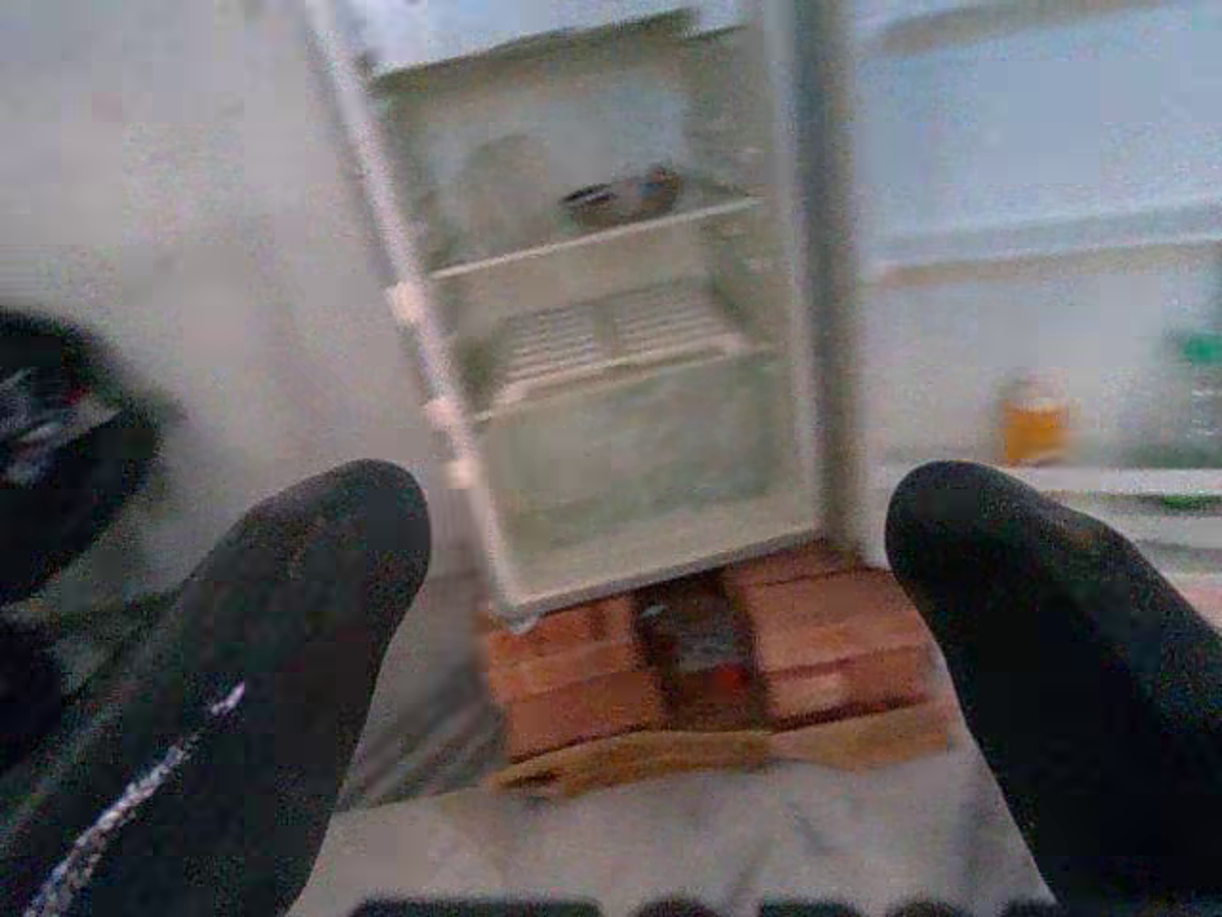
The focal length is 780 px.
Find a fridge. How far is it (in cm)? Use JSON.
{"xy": [579, 163], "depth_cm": 102.3}
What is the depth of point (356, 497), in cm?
8.6
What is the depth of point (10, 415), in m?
1.043
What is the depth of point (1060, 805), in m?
0.072
